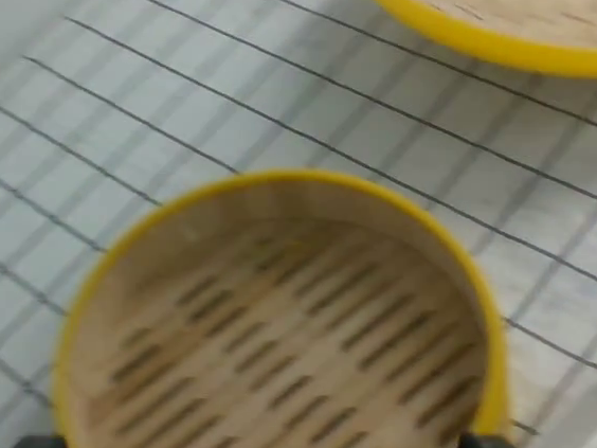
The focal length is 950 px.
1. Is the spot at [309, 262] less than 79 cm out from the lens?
Yes
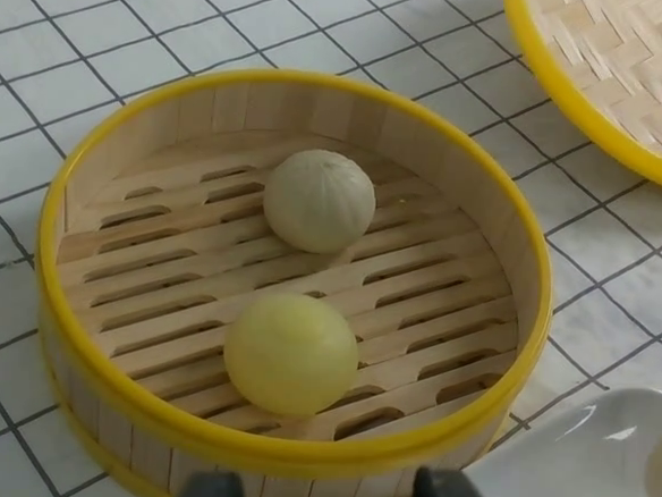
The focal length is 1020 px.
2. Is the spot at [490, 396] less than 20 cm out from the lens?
No
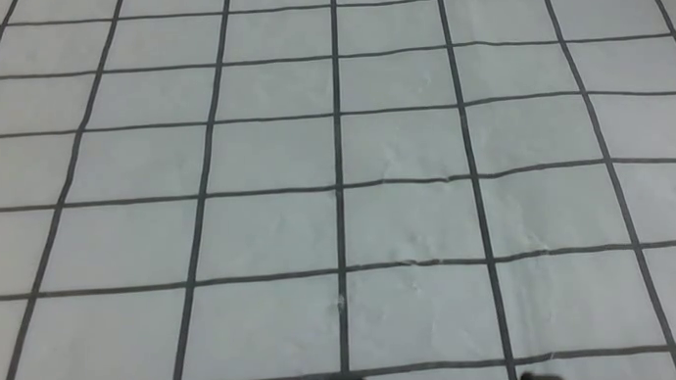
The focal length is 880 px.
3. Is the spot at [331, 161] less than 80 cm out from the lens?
Yes
